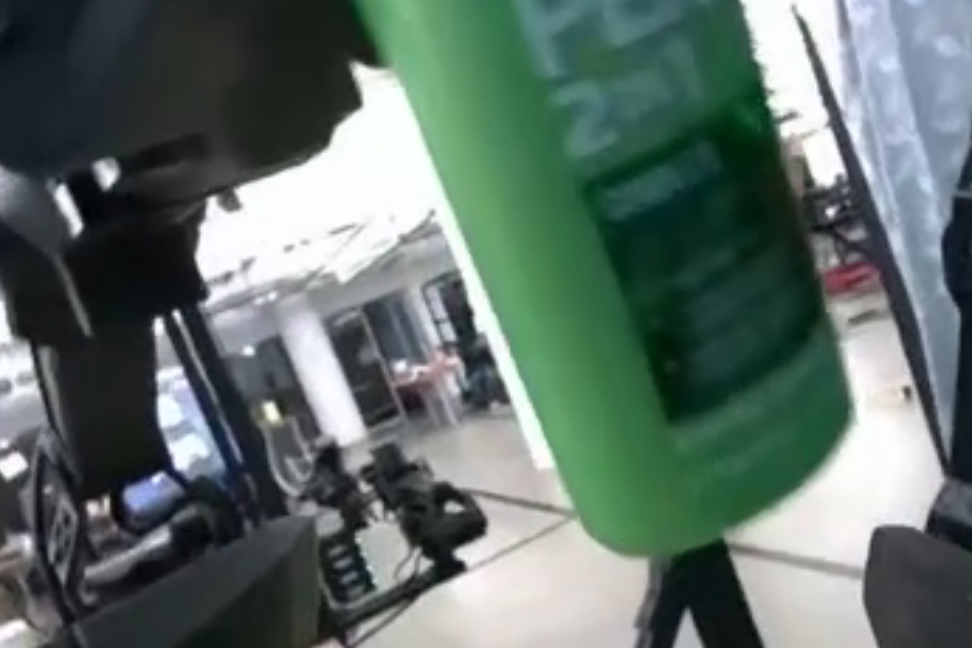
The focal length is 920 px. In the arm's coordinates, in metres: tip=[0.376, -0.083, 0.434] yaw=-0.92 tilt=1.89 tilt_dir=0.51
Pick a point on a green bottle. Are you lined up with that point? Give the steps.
Green bottle: at (550, 15)
Where the gripper would land if it went straight down: (600, 581)
Gap right in the image ≈ 0.016 m, after correcting for the viewing angle (in raw pixels, the point is left of the landing spot)
Gap up in the image ≈ -0.024 m, after correcting for the viewing angle (in raw pixels, the point is above the landing spot)
Image right, in the arm's axes = (cos(yaw), sin(yaw)) = (cos(-0.92), sin(-0.92)) = (0.606, -0.796)
Image up, in the arm's axes = (-sin(yaw), cos(yaw)) = (0.796, 0.606)
Move = gap right · image right + gap up · image up = 0.016 · (0.606, -0.796) + (-0.024) · (0.796, 0.606) = (-0.009, -0.027) m
New position = tip + move = (0.376, -0.083) + (-0.009, -0.027) = (0.367, -0.110) m
Length of the move = √((-0.009)² + (-0.027)²) = 0.028 m
Lined up (within 0.02 m)? 0.028 ≥ 0.02, so no
